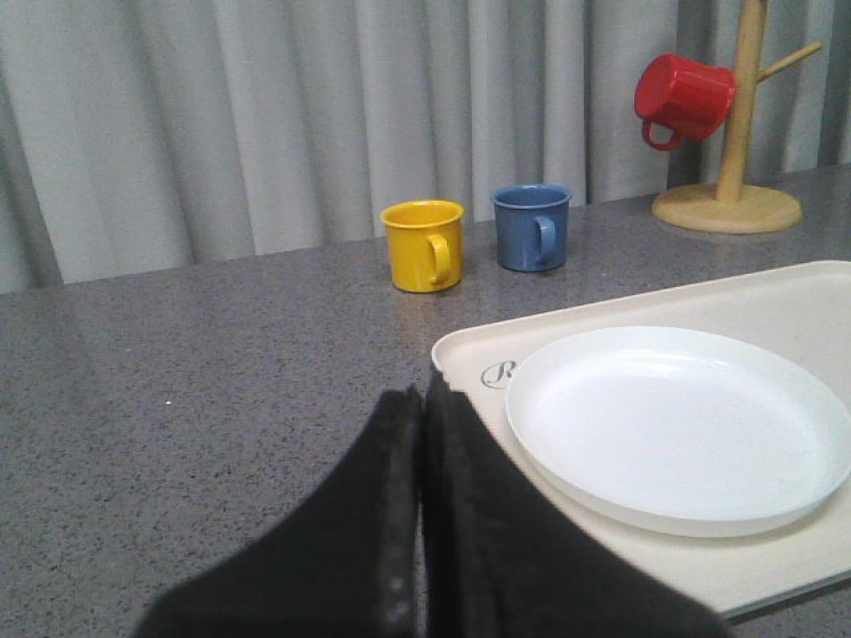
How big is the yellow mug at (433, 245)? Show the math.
Physical span ≈ 6.8 cm
Opposite edges: (388, 245), (462, 245)
Apparent span = 462 - 388 = 74 px
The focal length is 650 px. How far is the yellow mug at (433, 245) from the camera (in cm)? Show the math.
Distance from the camera = focal length · physical span / apparent span = 650 · 6.8 / 74 = 59.7 cm
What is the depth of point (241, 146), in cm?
69.1
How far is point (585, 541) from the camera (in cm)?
7.2
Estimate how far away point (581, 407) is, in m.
0.417
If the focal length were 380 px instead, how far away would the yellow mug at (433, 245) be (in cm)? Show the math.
Distance from the camera = focal length · physical span / apparent span = 380 · 6.8 / 74 = 34.9 cm
